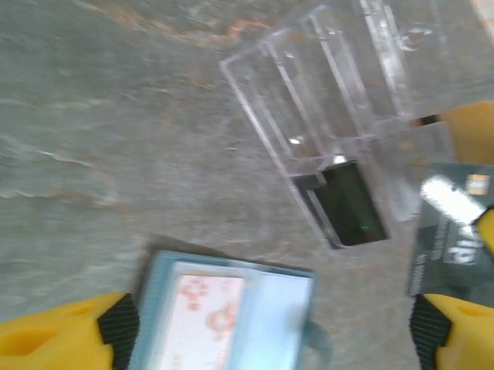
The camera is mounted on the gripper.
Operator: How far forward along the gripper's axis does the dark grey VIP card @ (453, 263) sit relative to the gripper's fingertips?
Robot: 8.7 cm.
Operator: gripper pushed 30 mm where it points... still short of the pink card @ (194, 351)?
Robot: Yes.
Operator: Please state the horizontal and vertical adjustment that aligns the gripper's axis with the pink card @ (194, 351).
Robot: Left by 5.0 cm, down by 11.4 cm.
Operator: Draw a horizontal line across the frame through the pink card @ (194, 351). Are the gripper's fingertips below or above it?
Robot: Above.
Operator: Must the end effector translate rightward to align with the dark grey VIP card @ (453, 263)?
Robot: Yes.
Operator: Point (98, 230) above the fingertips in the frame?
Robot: Yes.
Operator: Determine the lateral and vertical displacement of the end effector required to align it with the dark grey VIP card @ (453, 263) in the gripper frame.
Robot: Right by 10.4 cm, down by 5.3 cm.
